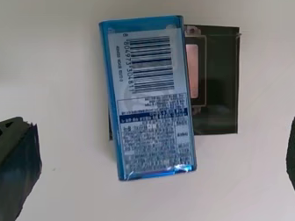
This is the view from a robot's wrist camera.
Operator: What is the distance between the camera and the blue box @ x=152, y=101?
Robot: 16.1cm from the camera.
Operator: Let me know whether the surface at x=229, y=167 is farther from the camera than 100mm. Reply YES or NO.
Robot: YES
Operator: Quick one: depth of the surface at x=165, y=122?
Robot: Approximately 16.3cm.
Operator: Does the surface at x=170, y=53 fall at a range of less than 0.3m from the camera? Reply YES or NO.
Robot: YES
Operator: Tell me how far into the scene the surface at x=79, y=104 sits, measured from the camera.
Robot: Somewhere near 18.0cm.
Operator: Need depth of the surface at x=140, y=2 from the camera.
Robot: 17.2cm or so.
